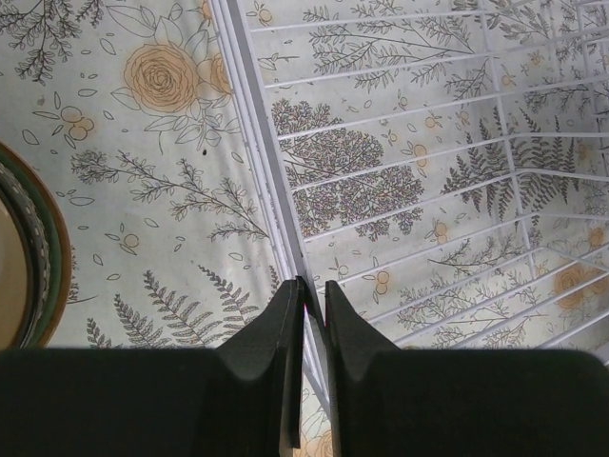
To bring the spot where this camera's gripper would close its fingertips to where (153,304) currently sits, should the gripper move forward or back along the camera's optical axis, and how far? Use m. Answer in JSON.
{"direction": "forward", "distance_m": 0.082}

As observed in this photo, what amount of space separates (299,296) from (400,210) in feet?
0.603

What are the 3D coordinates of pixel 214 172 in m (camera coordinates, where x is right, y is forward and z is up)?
(-0.053, 0.243, 0.033)

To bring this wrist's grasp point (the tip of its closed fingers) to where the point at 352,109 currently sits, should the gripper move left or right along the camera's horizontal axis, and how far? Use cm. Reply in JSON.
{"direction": "right", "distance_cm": 3.0}

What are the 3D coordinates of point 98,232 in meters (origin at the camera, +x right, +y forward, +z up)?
(-0.110, 0.221, -0.002)

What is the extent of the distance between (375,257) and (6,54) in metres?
0.236

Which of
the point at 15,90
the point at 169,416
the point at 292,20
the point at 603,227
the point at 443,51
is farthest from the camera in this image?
the point at 603,227

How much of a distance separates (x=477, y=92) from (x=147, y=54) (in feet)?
0.787

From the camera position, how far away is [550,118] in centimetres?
34.7

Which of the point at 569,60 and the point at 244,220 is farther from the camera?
the point at 569,60

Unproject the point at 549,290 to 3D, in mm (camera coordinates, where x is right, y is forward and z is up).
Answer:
(213, 345, -54)

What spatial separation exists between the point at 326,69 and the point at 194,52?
84mm

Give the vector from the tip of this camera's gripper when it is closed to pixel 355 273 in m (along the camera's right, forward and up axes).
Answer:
(0.032, 0.128, -0.010)

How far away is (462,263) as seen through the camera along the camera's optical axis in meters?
0.311

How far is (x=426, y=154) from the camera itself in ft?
0.979

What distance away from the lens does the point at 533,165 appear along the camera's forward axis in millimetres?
339

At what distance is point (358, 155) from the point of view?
0.912 feet

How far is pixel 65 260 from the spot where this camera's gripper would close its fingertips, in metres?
0.096

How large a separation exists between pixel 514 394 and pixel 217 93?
0.242 metres

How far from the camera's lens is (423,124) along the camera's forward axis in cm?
29.8

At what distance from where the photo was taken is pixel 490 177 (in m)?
0.321

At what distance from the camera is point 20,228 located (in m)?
0.134

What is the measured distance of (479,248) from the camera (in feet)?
1.039

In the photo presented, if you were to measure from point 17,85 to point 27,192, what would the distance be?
0.095 m

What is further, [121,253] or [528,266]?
[528,266]

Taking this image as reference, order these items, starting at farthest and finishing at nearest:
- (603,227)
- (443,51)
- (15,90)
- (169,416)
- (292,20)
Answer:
(603,227) → (443,51) → (292,20) → (15,90) → (169,416)

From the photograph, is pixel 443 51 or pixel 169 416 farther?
pixel 443 51
